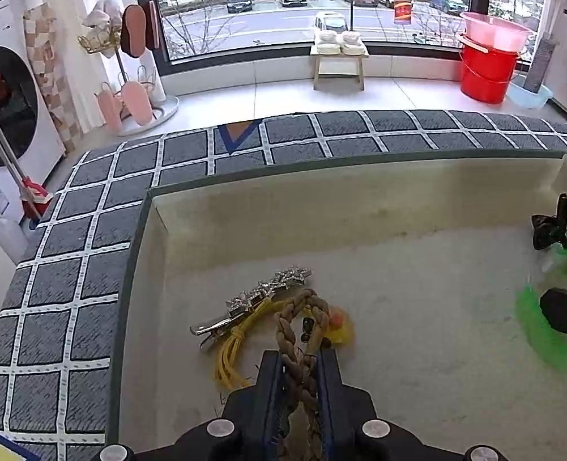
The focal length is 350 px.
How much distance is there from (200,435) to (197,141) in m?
0.248

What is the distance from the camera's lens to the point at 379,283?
16.5 centimetres

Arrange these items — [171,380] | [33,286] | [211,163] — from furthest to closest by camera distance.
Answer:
1. [211,163]
2. [33,286]
3. [171,380]

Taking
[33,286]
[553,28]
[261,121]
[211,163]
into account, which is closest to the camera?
[33,286]

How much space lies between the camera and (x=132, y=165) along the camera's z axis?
267 mm

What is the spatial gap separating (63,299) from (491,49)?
72.93 inches

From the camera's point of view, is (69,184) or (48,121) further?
(48,121)

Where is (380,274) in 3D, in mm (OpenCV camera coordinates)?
(49, 22, 168)

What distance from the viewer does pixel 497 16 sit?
1450 mm

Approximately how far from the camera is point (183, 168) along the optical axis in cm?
25.6

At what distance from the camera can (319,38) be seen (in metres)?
1.541

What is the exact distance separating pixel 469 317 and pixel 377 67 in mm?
1849

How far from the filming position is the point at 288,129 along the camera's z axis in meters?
0.277

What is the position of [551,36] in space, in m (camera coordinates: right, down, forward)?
(1.451, -1.153, 1.297)

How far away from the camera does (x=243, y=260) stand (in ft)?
0.601

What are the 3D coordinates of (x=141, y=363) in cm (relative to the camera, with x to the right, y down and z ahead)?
(-6.1, 5.5, 13.1)

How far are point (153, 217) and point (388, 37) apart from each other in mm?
1913

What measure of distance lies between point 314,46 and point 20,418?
5.748 ft

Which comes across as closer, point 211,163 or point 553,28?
point 211,163

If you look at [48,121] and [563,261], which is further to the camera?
[48,121]

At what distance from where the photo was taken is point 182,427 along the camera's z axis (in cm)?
12.3

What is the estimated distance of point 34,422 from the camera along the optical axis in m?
0.124

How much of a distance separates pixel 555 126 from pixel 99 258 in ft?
1.453
